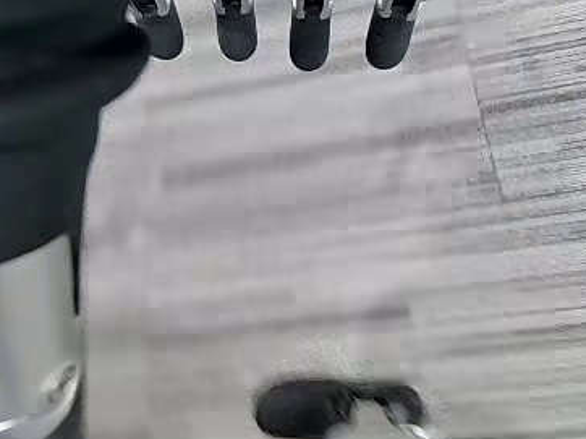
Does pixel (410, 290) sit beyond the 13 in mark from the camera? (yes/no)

yes

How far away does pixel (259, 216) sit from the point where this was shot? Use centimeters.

approximately 66.5 cm

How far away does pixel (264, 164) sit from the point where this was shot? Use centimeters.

approximately 67.6 cm

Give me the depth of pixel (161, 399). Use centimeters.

approximately 65.5 cm

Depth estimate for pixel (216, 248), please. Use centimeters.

approximately 67.2 cm

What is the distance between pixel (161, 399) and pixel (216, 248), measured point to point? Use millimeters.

approximately 197 mm

